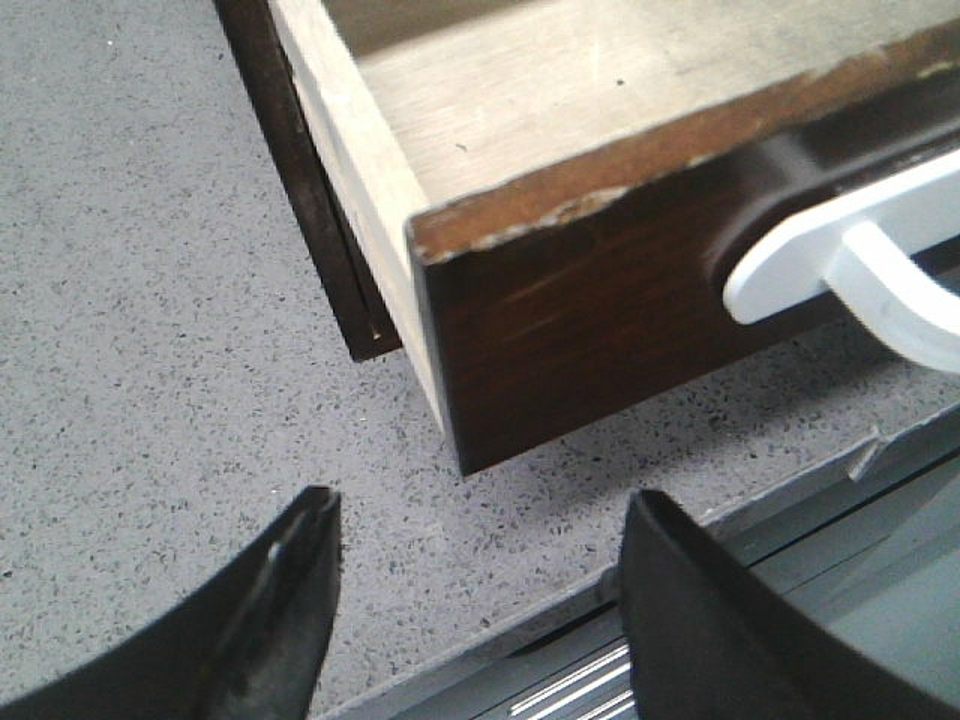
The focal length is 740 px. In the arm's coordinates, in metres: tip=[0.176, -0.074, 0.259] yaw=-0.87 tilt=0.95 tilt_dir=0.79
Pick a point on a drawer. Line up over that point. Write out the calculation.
Drawer: pixel (555, 171)
Going straight down, the gripper lands at: (515, 689)
Error right in the picture ≈ 0.014 m
Error up in the picture ≈ 0.041 m
Picture right, in the arm's axes = (cos(yaw), sin(yaw)) = (cos(-0.87), sin(-0.87)) = (0.645, -0.764)
Picture up, in the arm's axes = (-sin(yaw), cos(yaw)) = (0.764, 0.645)
Move = error right × picture right + error up × picture up = 0.014 × (0.645, -0.764) + 0.041 × (0.764, 0.645) = (0.040, 0.016) m
New position = tip + move = (0.176, -0.074) + (0.040, 0.016) = (0.216, -0.058) m
Distance to move = √(0.040² + 0.016²) = 0.043 m
Lined up already (within 0.02 m)? 0.043 ≥ 0.02, so no
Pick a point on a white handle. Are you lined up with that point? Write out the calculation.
White handle: pixel (834, 246)
Going straight down, the gripper lands at: (515, 689)
Error right in the picture ≈ 0.065 m
Error up in the picture ≈ 0.052 m
Picture right, in the arm's axes = (cos(yaw), sin(yaw)) = (cos(-0.87), sin(-0.87)) = (0.645, -0.764)
Picture up, in the arm's axes = (-sin(yaw), cos(yaw)) = (0.764, 0.645)
Move = error right × picture right + error up × picture up = 0.065 × (0.645, -0.764) + 0.052 × (0.764, 0.645) = (0.082, -0.016) m
New position = tip + move = (0.176, -0.074) + (0.082, -0.016) = (0.258, -0.090) m
Distance to move = √(0.082² + (-0.016)²) = 0.084 m
Lined up (within 0.02 m)? 0.084 ≥ 0.02, so no
